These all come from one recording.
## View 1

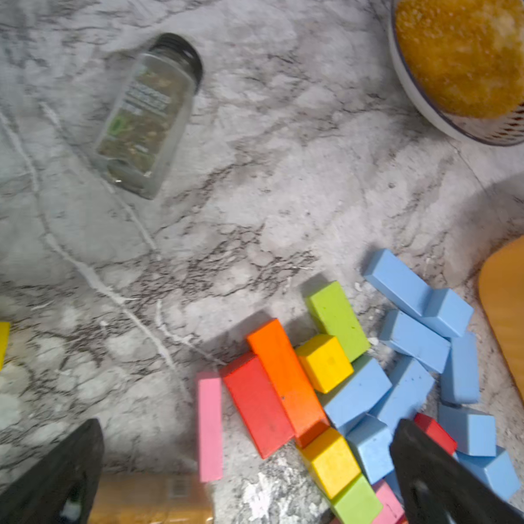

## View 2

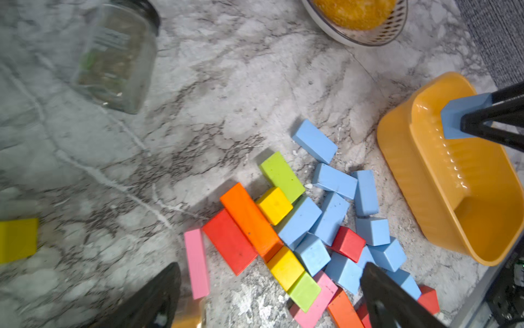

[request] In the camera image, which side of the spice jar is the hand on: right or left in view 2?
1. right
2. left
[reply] 1.
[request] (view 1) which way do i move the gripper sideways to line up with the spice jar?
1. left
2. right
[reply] 1.
